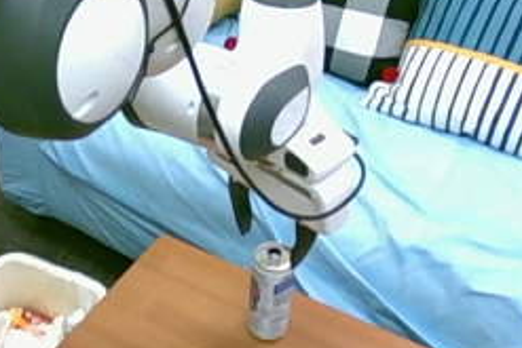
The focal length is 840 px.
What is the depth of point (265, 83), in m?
0.75
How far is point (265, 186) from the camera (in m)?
0.95
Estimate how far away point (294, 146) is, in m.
0.86
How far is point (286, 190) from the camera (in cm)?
92.7
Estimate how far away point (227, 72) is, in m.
0.76
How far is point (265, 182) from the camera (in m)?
0.95
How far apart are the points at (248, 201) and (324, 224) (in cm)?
14.9
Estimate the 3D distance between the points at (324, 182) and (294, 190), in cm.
5.1
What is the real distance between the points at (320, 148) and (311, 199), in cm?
6.2
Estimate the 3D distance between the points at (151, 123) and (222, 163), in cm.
20.0
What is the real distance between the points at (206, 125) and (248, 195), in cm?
26.3
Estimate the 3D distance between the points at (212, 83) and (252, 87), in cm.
3.8
